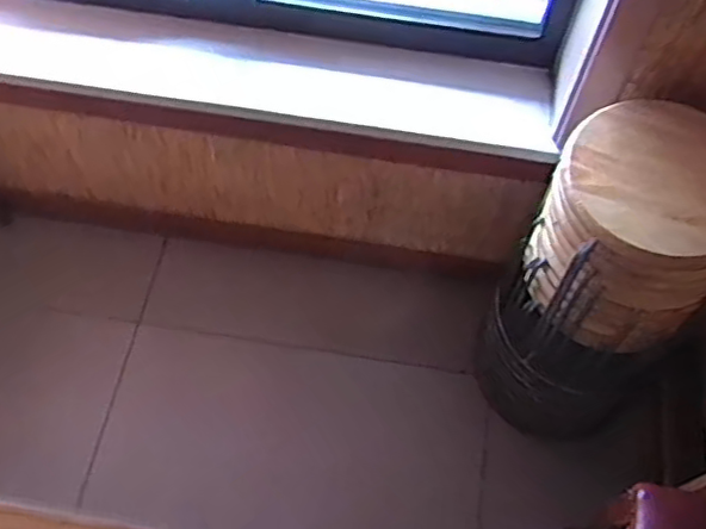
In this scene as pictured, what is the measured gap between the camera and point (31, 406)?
5.362 ft

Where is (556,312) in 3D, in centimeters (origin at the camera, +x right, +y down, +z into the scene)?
(32.7, 7.8, 122.3)

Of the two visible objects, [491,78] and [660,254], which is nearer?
[660,254]

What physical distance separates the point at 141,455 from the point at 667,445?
3.679 ft

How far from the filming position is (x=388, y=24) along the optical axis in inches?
54.97

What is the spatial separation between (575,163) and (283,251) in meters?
0.838

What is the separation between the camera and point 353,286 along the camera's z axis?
178.6 centimetres

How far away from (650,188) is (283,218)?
2.853ft

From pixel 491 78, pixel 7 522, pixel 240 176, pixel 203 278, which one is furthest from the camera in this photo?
pixel 203 278

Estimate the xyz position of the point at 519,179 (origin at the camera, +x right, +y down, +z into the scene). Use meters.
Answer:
(0.309, -0.159, 1.417)

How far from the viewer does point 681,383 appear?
147.7cm

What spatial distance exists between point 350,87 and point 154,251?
609 millimetres

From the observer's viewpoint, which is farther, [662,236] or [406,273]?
[406,273]

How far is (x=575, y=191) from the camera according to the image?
3.479ft

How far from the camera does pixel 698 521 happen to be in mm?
1135

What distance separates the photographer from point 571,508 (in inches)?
65.51

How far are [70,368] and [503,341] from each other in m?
0.925

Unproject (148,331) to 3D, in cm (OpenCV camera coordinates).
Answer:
(-45.6, 15.0, 170.9)

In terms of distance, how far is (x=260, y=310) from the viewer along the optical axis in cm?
183.3

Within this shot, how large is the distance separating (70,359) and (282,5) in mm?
872

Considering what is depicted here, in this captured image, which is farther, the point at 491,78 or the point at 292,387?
the point at 292,387

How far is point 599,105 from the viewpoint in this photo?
1231mm

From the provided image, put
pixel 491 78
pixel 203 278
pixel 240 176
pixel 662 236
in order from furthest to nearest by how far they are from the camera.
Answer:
pixel 203 278
pixel 240 176
pixel 491 78
pixel 662 236
